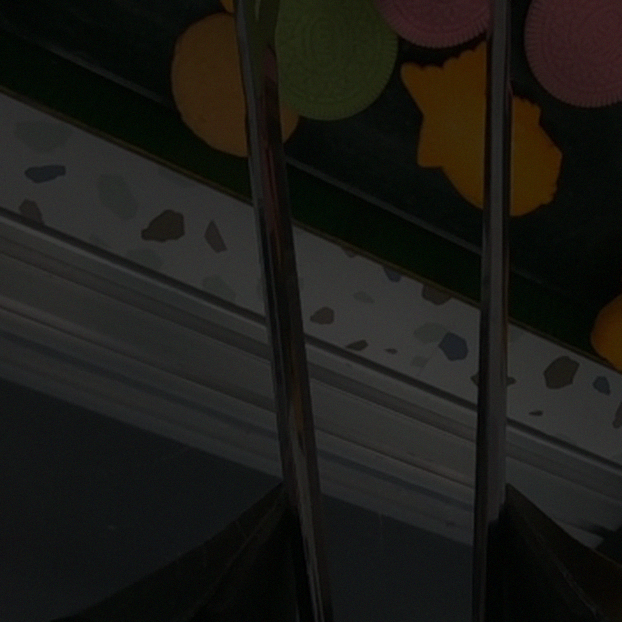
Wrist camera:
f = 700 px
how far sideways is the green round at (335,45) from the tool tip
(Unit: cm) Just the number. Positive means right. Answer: -1.9
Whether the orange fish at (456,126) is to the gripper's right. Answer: yes
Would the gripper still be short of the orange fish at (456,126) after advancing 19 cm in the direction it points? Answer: no
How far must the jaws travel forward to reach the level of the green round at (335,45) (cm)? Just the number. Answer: 13.5
